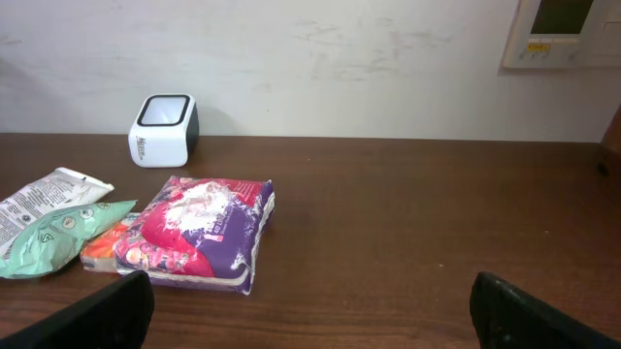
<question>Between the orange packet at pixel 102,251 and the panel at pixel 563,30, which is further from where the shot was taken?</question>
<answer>panel</answer>
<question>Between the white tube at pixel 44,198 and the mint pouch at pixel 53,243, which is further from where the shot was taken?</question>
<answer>white tube</answer>
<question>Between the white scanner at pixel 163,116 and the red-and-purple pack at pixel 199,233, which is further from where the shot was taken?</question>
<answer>white scanner</answer>
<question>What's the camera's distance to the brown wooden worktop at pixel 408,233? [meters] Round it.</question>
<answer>0.38</answer>
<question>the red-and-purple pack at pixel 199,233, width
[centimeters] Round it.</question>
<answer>12</answer>
